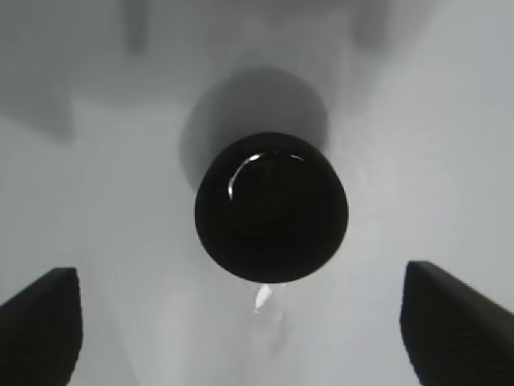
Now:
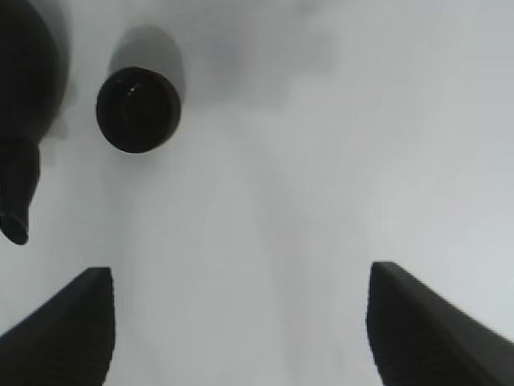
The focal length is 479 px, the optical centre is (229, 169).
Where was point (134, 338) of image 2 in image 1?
out of view
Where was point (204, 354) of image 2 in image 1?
[86, 295]
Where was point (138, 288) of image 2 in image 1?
out of view
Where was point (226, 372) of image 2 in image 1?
[115, 320]
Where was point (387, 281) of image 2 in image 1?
on the gripper
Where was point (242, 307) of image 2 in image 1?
[160, 241]
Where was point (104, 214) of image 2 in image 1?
out of view
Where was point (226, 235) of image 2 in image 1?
[159, 134]
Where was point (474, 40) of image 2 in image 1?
out of view
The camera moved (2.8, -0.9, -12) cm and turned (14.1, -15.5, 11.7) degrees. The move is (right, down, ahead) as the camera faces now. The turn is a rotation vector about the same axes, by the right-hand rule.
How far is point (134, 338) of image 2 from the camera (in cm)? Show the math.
Match in image 1: out of view, so can't triangulate
Estimated depth ≈ 33.7 cm
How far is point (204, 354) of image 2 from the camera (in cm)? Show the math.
Match in image 1: (86, 295)
Lens distortion: small
Corrected for the turn = (86, 295) rotated by (-14.1, 15.5, -11.7) degrees = (254, 441)
Parallax in y = 441 - 354 = 87 px
Pixels from centre = 441 - 169 = 272 px
Depth = (focal length · move down - pixels from centre · move ahead) / parallax = (479 · (-0.9) - 272 · (-12)) / 87 = (-431.1 - (-3264)) / 87 = 2832.9 / 87 = 32.6 cm
